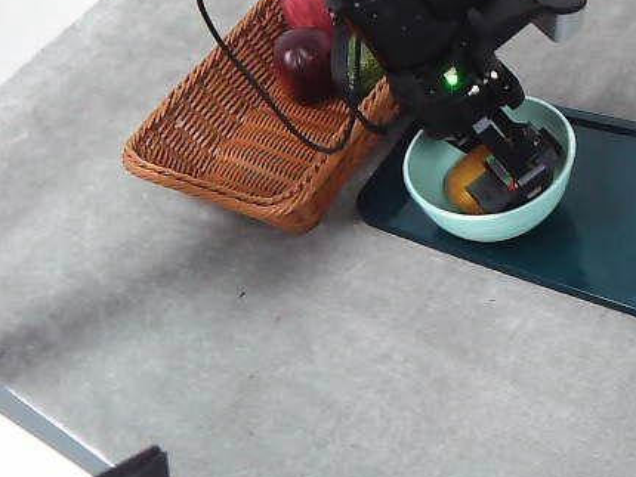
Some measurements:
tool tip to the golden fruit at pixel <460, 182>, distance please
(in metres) The golden fruit at pixel <460, 182> is 0.376 m away.
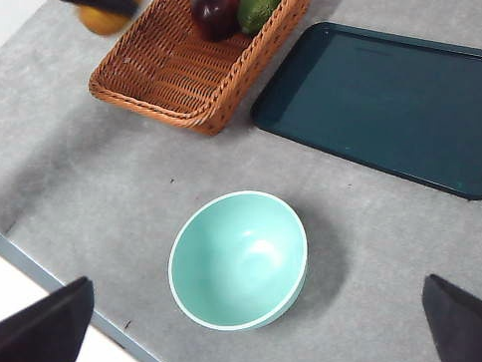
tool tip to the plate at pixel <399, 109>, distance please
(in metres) The plate at pixel <399, 109> is 0.372 m away.
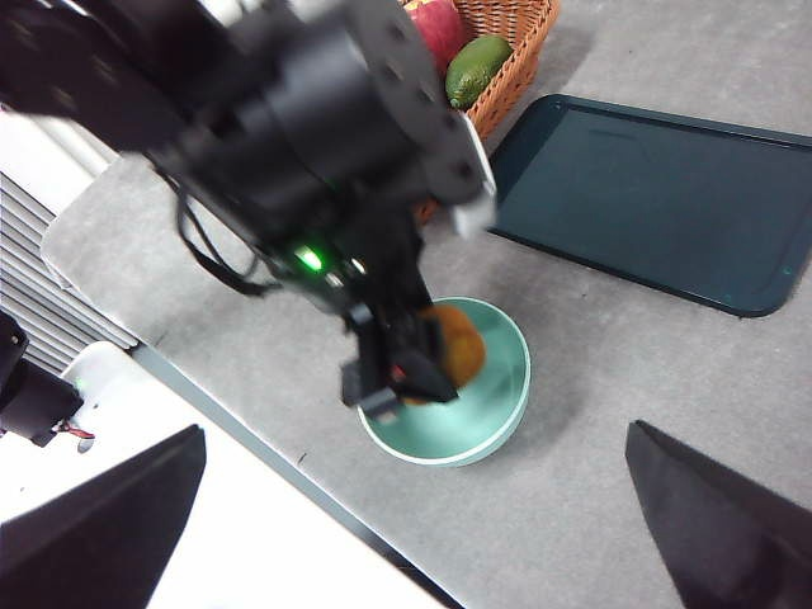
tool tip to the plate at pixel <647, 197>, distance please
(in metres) The plate at pixel <647, 197> is 0.397 m away.
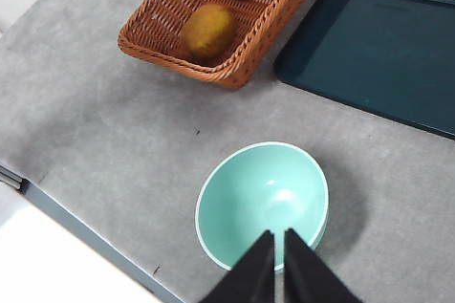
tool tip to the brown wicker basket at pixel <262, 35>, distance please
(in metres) The brown wicker basket at pixel <262, 35> is 0.375 m away.
